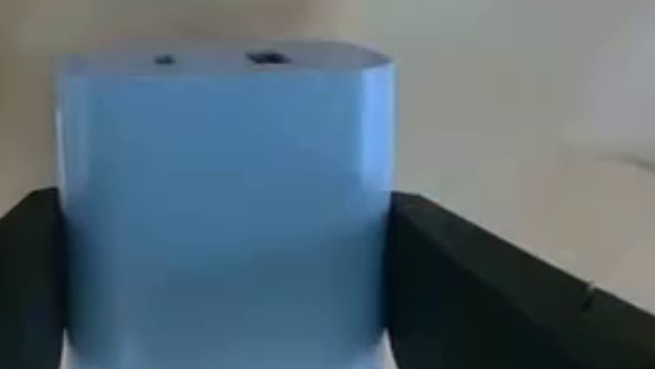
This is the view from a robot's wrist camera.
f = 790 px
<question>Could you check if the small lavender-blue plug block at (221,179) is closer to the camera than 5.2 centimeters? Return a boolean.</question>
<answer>false</answer>
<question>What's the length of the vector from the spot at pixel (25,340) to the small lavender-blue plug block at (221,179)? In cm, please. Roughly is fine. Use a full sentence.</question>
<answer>distance from the spot at pixel (25,340) to the small lavender-blue plug block at (221,179) is roughly 3 centimeters</answer>
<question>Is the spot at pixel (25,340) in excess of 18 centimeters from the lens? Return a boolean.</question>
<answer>false</answer>
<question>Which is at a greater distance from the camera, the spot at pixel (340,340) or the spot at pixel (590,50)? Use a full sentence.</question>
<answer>Given the spot at pixel (340,340) and the spot at pixel (590,50), the farther one from the lens is the spot at pixel (590,50).</answer>
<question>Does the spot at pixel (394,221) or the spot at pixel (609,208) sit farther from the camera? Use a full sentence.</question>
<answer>From the camera's viewpoint, the farther of the spot at pixel (394,221) and the spot at pixel (609,208) is the spot at pixel (609,208).</answer>
